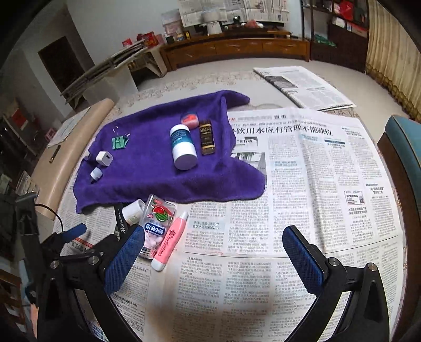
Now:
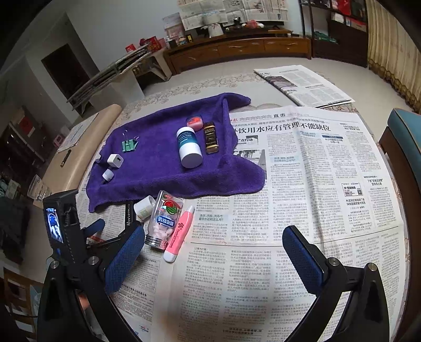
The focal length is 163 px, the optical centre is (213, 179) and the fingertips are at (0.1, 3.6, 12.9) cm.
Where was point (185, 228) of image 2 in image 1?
[177, 236]
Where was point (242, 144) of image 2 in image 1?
[241, 145]
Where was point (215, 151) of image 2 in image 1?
[211, 152]
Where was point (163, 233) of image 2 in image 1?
[152, 241]
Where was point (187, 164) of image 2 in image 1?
[181, 165]
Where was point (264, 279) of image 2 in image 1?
[263, 292]
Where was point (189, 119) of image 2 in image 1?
[184, 117]
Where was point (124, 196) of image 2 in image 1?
[112, 198]
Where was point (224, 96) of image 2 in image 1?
[222, 93]
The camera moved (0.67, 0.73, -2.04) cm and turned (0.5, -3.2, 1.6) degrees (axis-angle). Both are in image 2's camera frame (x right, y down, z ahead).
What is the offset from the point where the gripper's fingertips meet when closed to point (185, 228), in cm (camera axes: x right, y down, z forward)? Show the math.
Same point in image 1: (177, 236)
Lens distortion: too large to triangulate
Depth by eye ≈ 21.2 cm
Right of the camera ≈ -3.8 cm
Down from the camera ≈ 6.6 cm
From the fingertips = (right, down, depth) - fingertips = (-3.8, 6.6, 21.2) - (0.1, 3.6, 12.9) = (-3.9, 3.0, 8.3) cm
Would the fingertips close on that exact spot? no
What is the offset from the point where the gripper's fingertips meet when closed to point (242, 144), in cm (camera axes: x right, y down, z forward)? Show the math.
Same point in image 1: (241, 145)
Lens distortion: small
Without the rotation = (241, 145) rotated by (-0.5, 3.2, -1.6) degrees = (249, 145)
Disparity in x = 249 - 242 = 7 px, too small to triangulate
Depth by eye ≈ 27.4 cm
Right of the camera ≈ 5.1 cm
Down from the camera ≈ -6.2 cm
From the fingertips = (right, down, depth) - fingertips = (5.1, -6.2, 27.4) - (0.1, 3.6, 12.9) = (5.0, -9.8, 14.5) cm
Would the fingertips close on that exact spot? no
